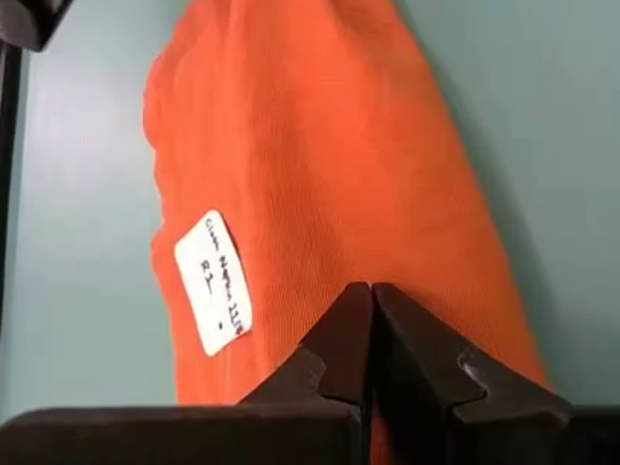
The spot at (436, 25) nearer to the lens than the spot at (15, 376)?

Yep.

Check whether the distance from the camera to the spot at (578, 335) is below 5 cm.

Nope.

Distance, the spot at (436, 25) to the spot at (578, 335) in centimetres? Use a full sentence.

The 3D distance between the spot at (436, 25) and the spot at (578, 335) comes to 7.7 cm.

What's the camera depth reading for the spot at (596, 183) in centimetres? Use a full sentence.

The range from the camera to the spot at (596, 183) is 8.9 cm.

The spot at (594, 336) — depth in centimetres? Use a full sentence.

The range from the camera to the spot at (594, 336) is 8.8 cm.

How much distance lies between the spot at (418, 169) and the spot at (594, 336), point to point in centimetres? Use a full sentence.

The straight-line distance between the spot at (418, 169) and the spot at (594, 336) is 5.1 cm.

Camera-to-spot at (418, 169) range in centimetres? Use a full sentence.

From where the picture was taken, the spot at (418, 169) is about 11.5 cm away.

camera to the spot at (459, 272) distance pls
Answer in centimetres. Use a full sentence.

From the lens, the spot at (459, 272) is about 10.6 cm away.

